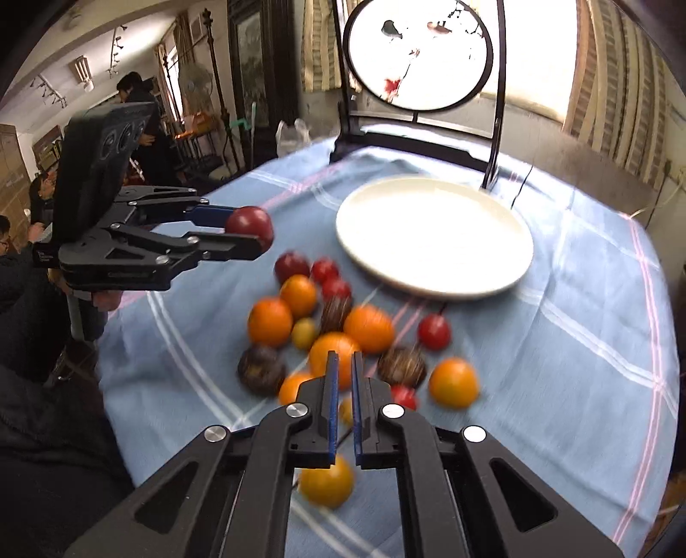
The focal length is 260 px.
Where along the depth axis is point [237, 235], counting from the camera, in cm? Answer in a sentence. Its depth is about 16.0cm.
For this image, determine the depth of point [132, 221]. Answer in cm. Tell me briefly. Close to 14.5cm.
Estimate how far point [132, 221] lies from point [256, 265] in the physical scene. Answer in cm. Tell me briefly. Around 18.7cm.
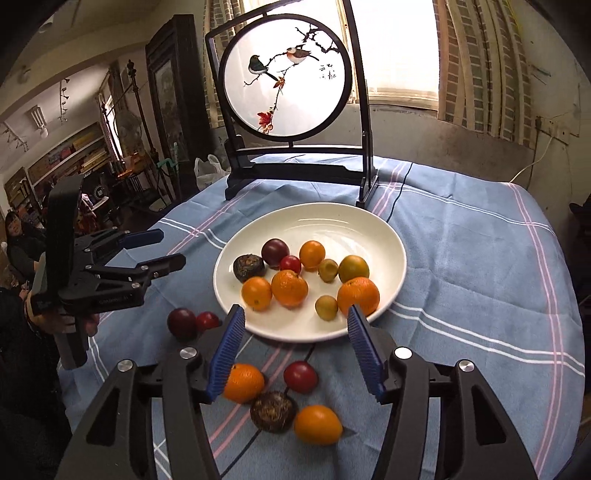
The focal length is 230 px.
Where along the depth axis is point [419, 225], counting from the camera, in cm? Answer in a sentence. Its depth is about 35.4cm.
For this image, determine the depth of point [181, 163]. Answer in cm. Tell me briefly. Close to 155.6cm.
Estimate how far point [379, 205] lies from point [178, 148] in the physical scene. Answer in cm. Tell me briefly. Around 168.7cm.
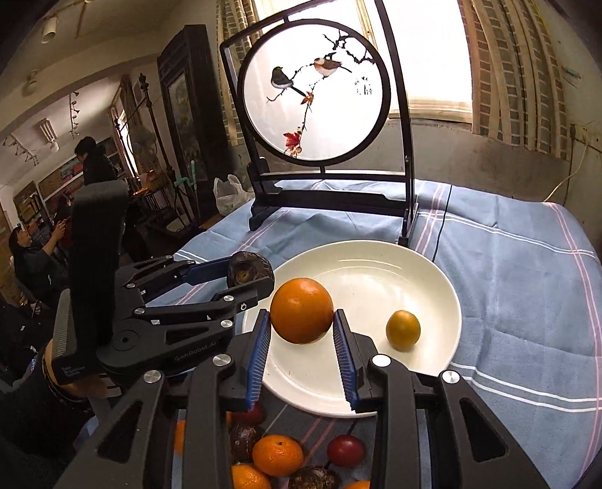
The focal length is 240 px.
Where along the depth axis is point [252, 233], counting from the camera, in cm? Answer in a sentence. Its depth is about 52.2cm.
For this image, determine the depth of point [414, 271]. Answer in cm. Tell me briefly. Close to 29.2cm.
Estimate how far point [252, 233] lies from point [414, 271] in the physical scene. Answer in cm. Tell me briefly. Around 35.3cm.
